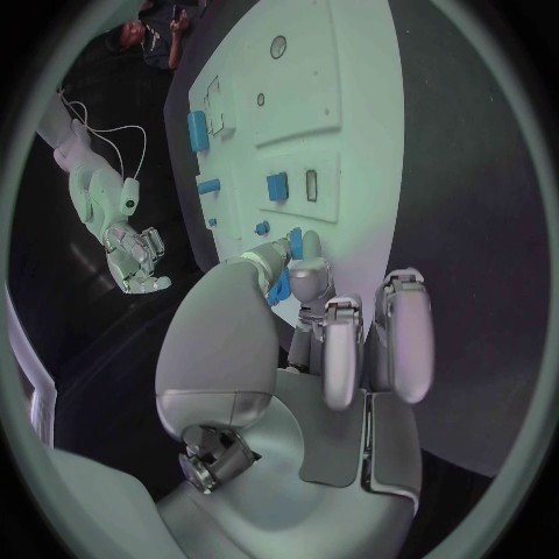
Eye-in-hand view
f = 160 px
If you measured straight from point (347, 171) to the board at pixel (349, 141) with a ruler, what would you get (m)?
roughly 0.021 m

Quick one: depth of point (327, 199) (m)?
roughly 0.134 m

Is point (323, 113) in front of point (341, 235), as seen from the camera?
yes

